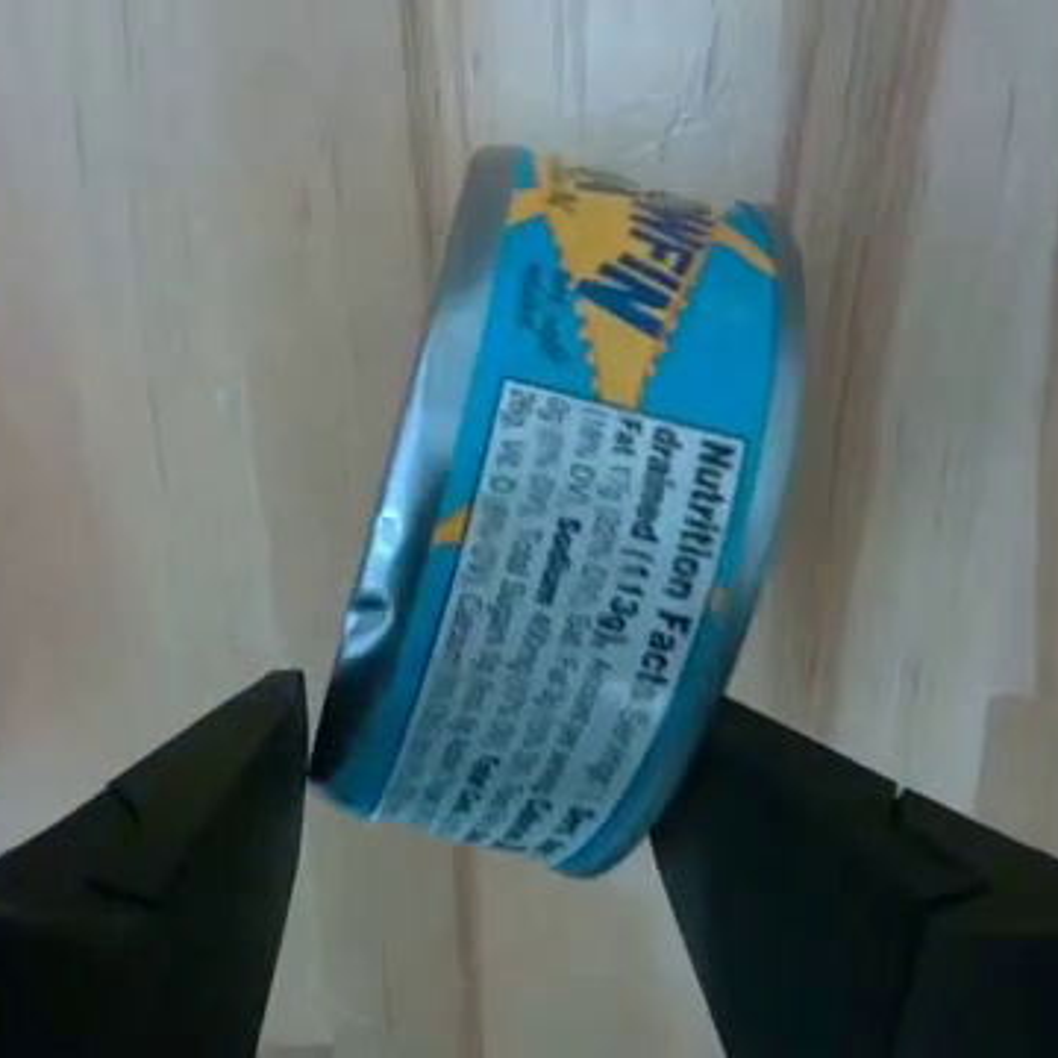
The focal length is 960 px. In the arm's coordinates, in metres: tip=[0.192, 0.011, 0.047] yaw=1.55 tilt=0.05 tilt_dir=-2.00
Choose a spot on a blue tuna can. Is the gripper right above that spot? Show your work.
Blue tuna can: pixel (574, 515)
Spot straight below the gripper: (477, 704)
Offset right in the picture: about 0.006 m
Offset up in the picture: about 0.029 m
Picture right, in the arm's axes = (cos(yaw), sin(yaw)) = (cos(1.55), sin(1.55)) = (0.021, 1.000)
Picture up, in the arm's axes = (-sin(yaw), cos(yaw)) = (-1.000, 0.021)
Move = offset right * picture right + offset up * picture up = 0.006 * (0.021, 1.000) + 0.029 * (-1.000, 0.021) = (-0.029, 0.007) m
Goal = tip + move = (0.192, 0.011) + (-0.029, 0.007) = (0.163, 0.018) m
Length of the move = sqrt((-0.029)^2 + 0.007^2) = 0.030 m
Lined up (within 0.02 m)? 0.030 >= 0.02, so no
